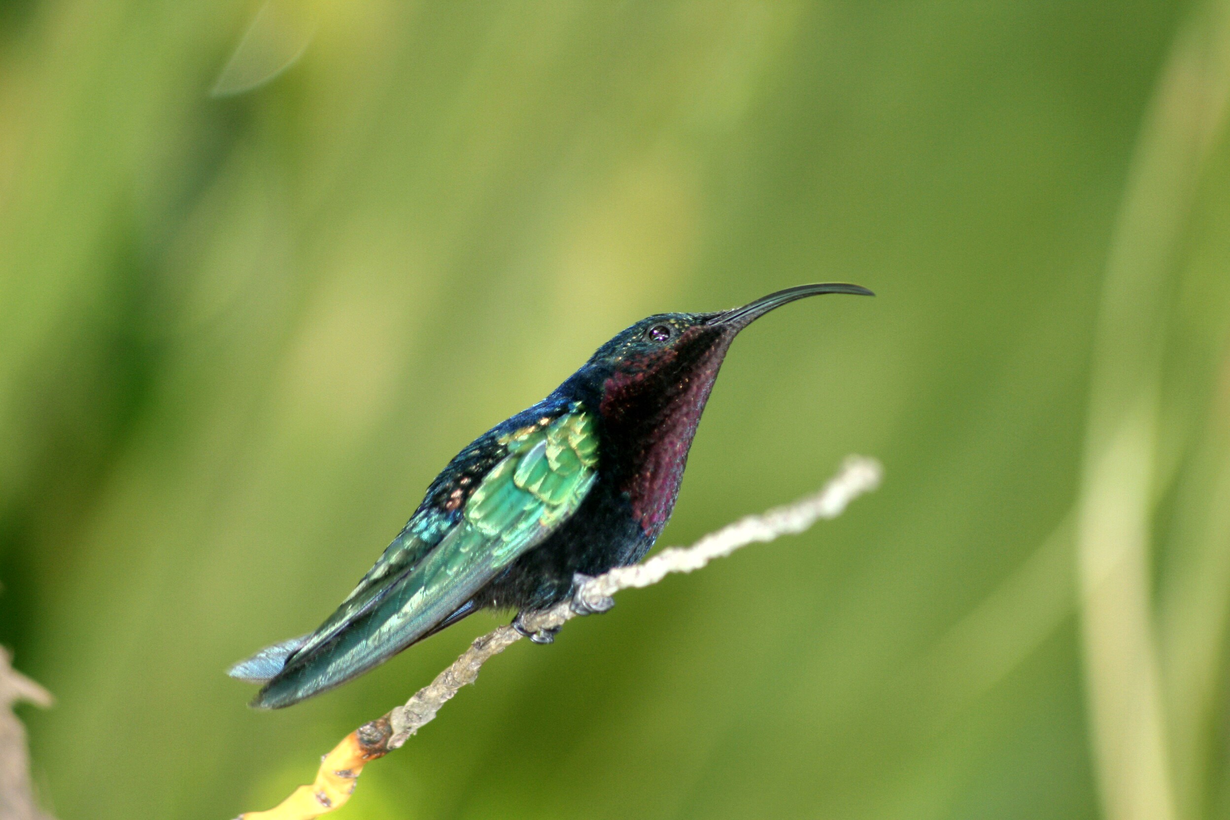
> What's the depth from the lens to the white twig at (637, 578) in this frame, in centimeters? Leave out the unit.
21.6
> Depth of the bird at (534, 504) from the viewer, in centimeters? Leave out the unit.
26.1
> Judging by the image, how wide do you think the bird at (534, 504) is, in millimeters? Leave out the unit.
31
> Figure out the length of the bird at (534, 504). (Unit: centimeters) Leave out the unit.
12.8
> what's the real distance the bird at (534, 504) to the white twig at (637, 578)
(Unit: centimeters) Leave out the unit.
4.9
